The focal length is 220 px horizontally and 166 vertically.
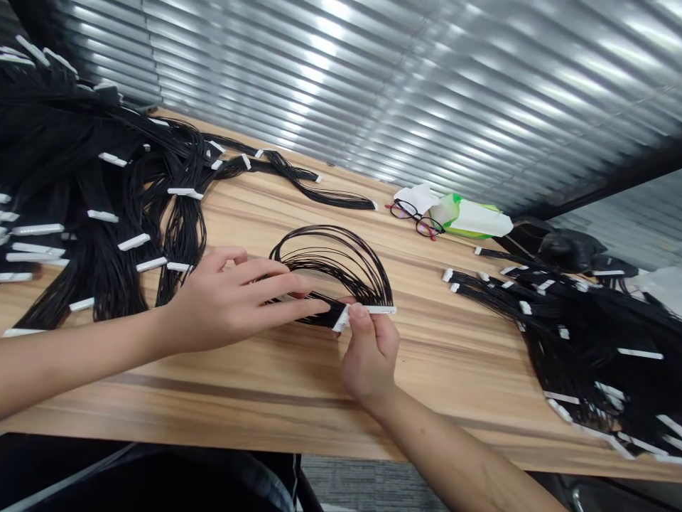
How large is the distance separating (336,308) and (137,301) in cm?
19.7

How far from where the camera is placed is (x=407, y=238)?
0.464 metres

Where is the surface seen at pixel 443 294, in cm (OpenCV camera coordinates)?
(16.1, 8.3, 40.8)

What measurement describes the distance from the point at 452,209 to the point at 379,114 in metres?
3.433

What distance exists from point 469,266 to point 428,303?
17.7 cm

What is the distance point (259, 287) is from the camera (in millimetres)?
140

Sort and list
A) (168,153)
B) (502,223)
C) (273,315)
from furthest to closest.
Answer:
(502,223)
(168,153)
(273,315)

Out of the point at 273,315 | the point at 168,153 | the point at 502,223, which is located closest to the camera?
the point at 273,315

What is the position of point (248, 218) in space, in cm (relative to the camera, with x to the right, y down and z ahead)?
(-14.3, -7.7, 31.8)

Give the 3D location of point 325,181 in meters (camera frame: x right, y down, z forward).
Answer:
(-0.035, -0.198, 0.447)

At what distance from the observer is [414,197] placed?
50.5 centimetres

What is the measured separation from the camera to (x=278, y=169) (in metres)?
0.405

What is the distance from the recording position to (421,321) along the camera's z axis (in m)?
0.358

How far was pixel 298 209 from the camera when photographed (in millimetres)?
373

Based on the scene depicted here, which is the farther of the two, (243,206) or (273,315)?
(243,206)

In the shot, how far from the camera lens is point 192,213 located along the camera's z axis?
0.267 meters

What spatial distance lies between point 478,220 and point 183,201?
1.853 ft

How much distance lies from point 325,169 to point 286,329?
16.63 inches

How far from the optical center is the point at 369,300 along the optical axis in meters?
0.207

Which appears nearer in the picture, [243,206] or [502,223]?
[243,206]

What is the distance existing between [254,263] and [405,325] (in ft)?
0.899

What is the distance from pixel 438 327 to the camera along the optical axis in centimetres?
36.7
